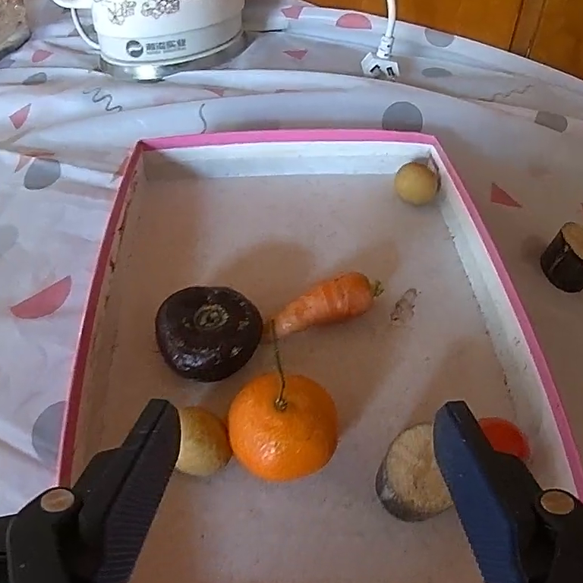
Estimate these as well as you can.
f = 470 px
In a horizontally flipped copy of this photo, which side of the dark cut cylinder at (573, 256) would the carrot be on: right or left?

right

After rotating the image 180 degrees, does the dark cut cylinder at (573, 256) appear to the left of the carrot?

yes

